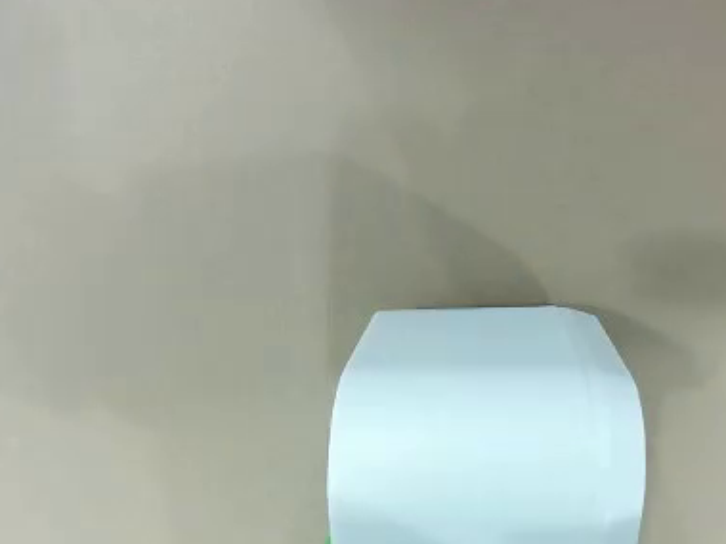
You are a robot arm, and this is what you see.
How far apart are pixel (128, 518) and pixel (394, 39) in real space, point to point?
Answer: 13.9 cm
Please report the distance between the lens and pixel (394, 39).
Answer: 14.3 cm
what is distance of pixel (524, 184) to the camera
Answer: 14.5 cm
Would you say pixel (128, 518) lies more than 10 cm from where the camera is?
Answer: Yes
How far back from the lens is pixel (535, 42)?
Answer: 13.9 cm
